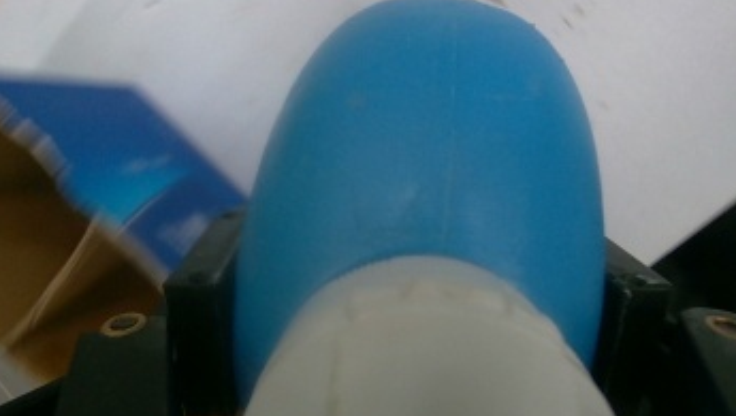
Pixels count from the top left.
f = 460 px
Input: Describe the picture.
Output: A blue bottle with a white cap is seen up close between black gripper fingers, with an open blue cardboard box to the left on a white surface.
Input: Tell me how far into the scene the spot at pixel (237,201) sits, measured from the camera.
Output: 344 mm.
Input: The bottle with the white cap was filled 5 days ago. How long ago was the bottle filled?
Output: 5 days ago
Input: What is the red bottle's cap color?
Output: The bottle is blue; its cap is white.
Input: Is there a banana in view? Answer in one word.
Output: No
